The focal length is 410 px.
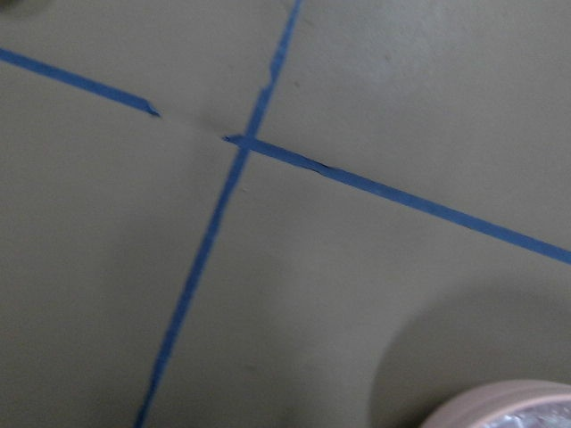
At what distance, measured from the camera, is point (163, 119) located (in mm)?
331

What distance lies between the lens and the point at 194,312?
33.4 centimetres

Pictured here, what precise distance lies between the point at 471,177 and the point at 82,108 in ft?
1.041

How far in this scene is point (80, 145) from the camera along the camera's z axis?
33.2cm

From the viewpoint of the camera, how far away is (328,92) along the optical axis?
12.98 inches

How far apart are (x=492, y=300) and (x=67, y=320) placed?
34.4 centimetres

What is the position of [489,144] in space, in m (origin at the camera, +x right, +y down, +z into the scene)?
(0.162, -0.054, 0.330)

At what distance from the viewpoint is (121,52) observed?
0.330 metres

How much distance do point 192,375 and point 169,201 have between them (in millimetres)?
142

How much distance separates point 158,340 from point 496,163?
0.307 meters

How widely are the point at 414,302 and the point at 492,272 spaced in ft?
0.219

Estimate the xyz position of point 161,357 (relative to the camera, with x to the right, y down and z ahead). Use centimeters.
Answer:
(-10.1, 11.7, 33.4)

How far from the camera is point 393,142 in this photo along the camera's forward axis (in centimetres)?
33.0

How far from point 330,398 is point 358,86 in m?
0.253

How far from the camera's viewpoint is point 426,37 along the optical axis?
32.8 centimetres

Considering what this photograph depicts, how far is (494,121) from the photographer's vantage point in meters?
0.329

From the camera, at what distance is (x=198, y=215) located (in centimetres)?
33.2

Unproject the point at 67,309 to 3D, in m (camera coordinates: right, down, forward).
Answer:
(-0.178, 0.079, 0.334)
